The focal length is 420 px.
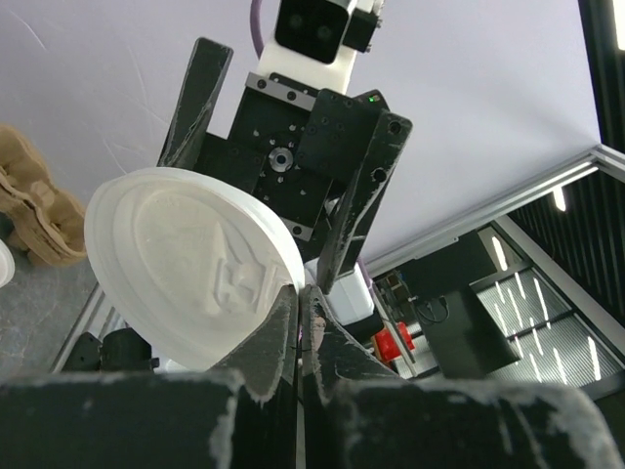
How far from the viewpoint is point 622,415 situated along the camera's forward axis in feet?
13.042

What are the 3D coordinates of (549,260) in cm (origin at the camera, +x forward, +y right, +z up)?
(452.9, 252.9, -27.8)

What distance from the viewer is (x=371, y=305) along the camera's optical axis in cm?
40.5

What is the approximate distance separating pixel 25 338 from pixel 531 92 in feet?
2.923

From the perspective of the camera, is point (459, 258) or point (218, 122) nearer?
point (218, 122)

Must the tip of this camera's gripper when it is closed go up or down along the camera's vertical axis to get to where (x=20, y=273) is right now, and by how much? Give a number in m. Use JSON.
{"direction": "down", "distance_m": 0.037}

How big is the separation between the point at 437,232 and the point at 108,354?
0.642m

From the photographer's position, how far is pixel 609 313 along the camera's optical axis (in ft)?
13.004

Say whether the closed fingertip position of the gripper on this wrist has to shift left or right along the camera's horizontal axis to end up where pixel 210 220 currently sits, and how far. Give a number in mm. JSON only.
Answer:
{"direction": "left", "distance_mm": 30}

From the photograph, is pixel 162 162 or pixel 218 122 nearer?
pixel 162 162

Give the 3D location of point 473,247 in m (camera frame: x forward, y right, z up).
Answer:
(1.026, 0.388, -0.032)

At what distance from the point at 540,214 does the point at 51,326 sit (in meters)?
4.768

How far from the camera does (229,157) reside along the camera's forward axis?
267 mm

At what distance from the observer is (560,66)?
28.84 inches

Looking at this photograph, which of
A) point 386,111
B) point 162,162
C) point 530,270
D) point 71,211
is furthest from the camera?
point 530,270

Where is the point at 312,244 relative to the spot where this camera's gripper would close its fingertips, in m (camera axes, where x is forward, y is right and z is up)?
(0.141, 0.004, 0.012)

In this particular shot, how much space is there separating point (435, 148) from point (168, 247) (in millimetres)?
709

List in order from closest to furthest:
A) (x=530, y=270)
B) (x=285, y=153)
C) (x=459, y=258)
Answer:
(x=285, y=153), (x=459, y=258), (x=530, y=270)

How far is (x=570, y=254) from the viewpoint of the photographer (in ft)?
13.792

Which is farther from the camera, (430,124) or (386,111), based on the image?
(430,124)

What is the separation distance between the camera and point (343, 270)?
227mm

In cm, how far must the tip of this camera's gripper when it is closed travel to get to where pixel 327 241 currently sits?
8.9

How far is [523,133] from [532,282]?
4.319 metres

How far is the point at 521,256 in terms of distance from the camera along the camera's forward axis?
185.08 inches

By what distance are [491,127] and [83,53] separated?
2.300 ft

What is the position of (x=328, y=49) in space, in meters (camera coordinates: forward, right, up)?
(0.267, 0.010, 0.117)

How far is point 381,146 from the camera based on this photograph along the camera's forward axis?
9.84 inches
